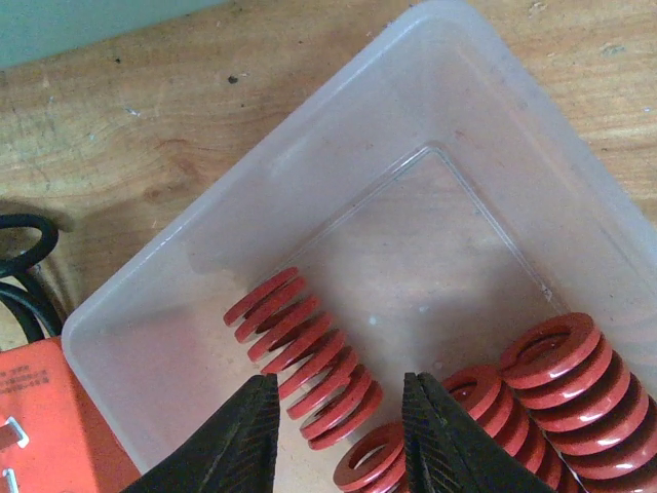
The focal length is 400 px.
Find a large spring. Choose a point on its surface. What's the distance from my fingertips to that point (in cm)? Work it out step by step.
Where the fingertips would meet: pixel (338, 392), depth ≈ 9.5 cm
Large spring: pixel (596, 413), depth ≈ 9.8 cm
Ahead = object depth - fingertip depth = 9.8 - 9.5 = 0.3 cm
Right of the fingertips ≈ 6.4 cm
Down from the fingertips ≈ 0.7 cm
Straight-line distance = √(ahead² + right² + down²) = √(0.3² + 6.4² + 0.7²) = 6.4 cm
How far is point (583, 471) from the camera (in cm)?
10.3
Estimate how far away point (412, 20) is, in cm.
6.5
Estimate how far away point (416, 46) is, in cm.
7.1
